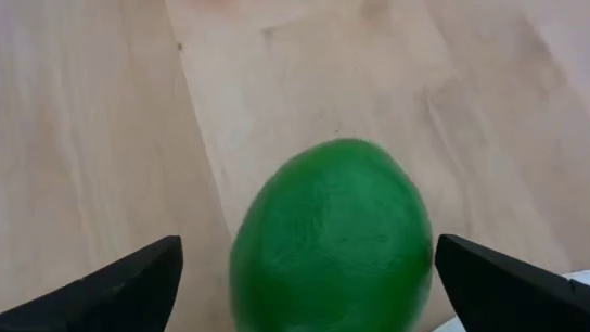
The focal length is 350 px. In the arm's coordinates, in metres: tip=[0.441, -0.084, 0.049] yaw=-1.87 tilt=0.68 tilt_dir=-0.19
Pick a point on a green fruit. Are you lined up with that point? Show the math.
Green fruit: pixel (332, 256)
Where the gripper would land, going straight down: (308, 248)
Error right in the image ≈ 0.007 m
Error up in the image ≈ -0.003 m
Image right, in the arm's axes = (cos(yaw), sin(yaw)) = (cos(-1.87), sin(-1.87)) = (-0.295, -0.956)
Image up, in the arm's axes = (-sin(yaw), cos(yaw)) = (0.956, -0.295)
Move = error right * image right + error up * image up = 0.007 * (-0.295, -0.956) + (-0.003) * (0.956, -0.295) = (-0.005, -0.006) m
New position = tip + move = (0.441, -0.084) + (-0.005, -0.006) = (0.436, -0.090) m
Length of the move = sqrt((-0.005)^2 + (-0.006)^2) = 0.008 m
Lined up (within 0.02 m)? 0.008 < 0.02, so yes
